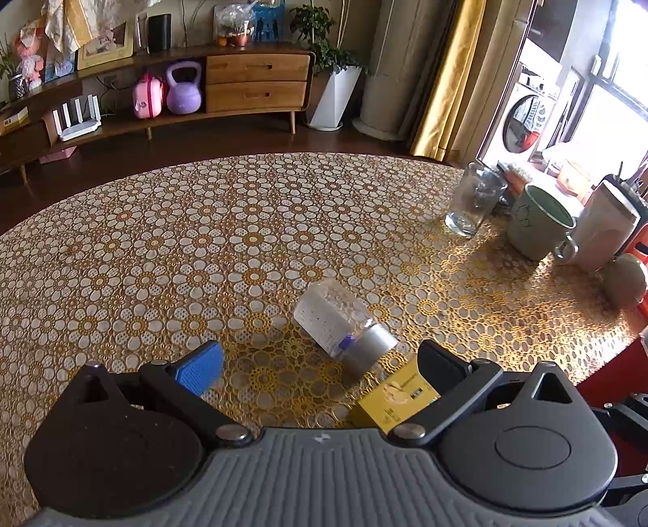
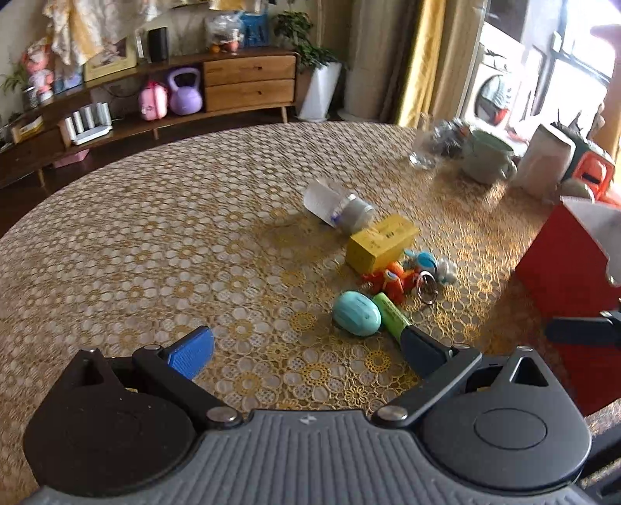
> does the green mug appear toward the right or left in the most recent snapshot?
right
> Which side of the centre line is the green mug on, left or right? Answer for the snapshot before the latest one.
right
